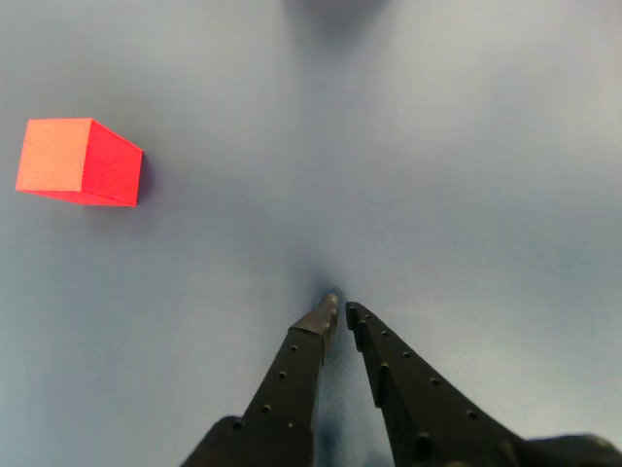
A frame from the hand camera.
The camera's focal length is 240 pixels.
Prompt: How far is point (476, 335) away from the red cube at pixel (80, 161)? In millimetres, please. Roughly is fine. Use a full sentence.
Response: Point (476, 335) and the red cube at pixel (80, 161) sit about 230 mm from each other.

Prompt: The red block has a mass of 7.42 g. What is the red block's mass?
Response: 7.42 g

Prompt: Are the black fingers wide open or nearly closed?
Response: Nearly closed

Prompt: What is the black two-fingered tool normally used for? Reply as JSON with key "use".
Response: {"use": "gripping and picking up objects"}

Prompt: Tell which is farther away: point (476, 335) or point (65, 66). Use a full sentence.
Response: For point (476, 335) versus point (65, 66), the deeper object is point (65, 66).

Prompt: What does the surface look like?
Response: Smooth, plain and grey

